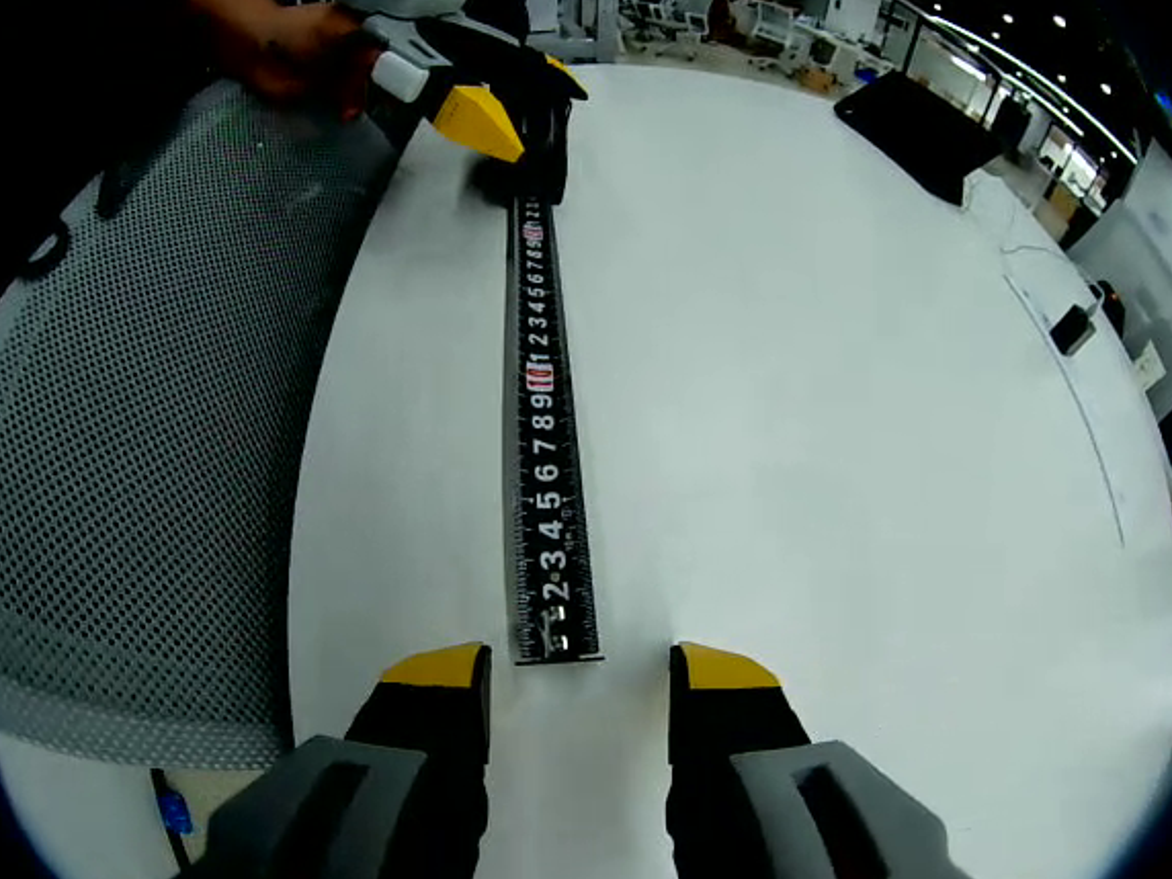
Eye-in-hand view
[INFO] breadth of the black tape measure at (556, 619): 2.4 centimeters.
